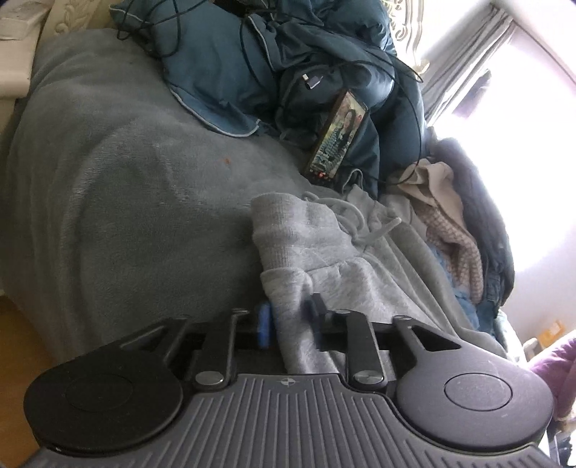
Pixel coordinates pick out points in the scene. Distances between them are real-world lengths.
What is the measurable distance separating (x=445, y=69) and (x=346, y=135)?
208.3 cm

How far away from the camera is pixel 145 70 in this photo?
0.242 meters

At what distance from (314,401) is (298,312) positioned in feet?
0.220

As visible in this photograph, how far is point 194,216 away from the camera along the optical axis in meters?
0.151

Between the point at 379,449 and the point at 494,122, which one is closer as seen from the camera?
the point at 379,449

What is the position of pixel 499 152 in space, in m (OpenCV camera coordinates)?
(2.146, -0.872, 2.064)

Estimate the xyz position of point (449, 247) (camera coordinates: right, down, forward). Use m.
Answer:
(0.350, 0.024, 0.525)

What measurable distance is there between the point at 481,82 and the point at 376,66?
234.8cm

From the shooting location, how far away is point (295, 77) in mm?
368

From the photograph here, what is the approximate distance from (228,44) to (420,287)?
40.5cm

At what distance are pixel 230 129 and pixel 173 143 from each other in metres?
0.114

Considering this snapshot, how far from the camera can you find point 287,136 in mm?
423

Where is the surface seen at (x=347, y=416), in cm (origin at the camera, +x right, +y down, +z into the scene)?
(1.3, 4.1, 5.1)

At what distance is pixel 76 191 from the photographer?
0.117 metres

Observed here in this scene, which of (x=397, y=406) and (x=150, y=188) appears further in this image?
(x=150, y=188)

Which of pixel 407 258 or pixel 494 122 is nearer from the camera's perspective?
pixel 407 258

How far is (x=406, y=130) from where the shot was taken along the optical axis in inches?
20.94

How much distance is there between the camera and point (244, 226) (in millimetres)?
167

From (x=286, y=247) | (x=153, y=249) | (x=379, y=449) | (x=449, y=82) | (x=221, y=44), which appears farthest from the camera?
(x=449, y=82)

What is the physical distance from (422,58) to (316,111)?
60.03 inches

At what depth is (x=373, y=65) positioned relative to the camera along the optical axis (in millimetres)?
374

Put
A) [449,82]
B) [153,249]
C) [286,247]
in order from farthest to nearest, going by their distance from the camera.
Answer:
[449,82] → [286,247] → [153,249]

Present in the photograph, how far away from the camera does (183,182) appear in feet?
0.530
